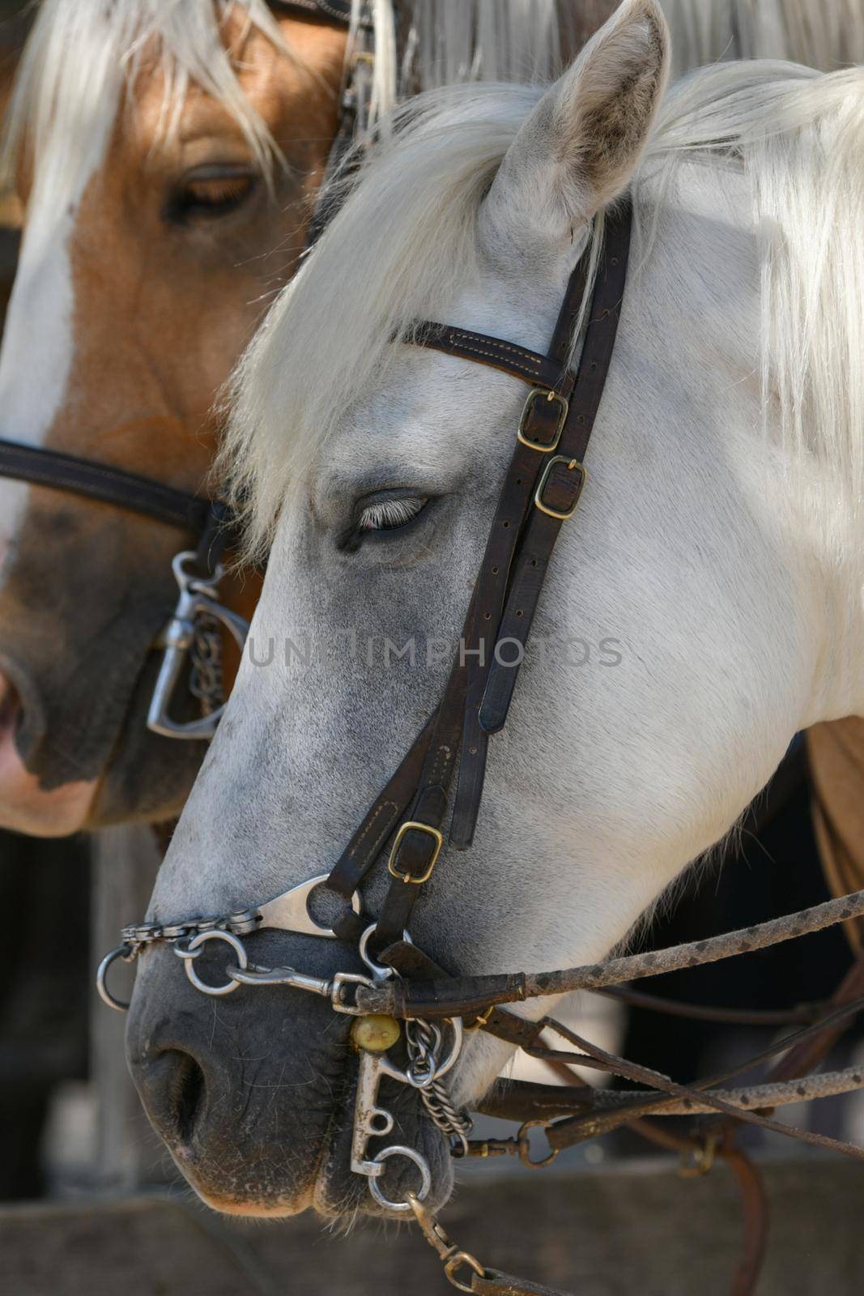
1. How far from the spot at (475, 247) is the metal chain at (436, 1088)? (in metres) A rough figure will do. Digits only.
0.43
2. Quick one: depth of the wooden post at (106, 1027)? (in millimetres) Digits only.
1486
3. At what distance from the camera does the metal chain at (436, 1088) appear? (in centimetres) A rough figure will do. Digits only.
91
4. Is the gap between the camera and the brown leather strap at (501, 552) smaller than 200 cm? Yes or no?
Yes.
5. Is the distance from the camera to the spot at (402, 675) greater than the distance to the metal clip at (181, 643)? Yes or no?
No.
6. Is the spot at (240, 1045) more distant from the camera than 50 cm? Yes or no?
Yes.
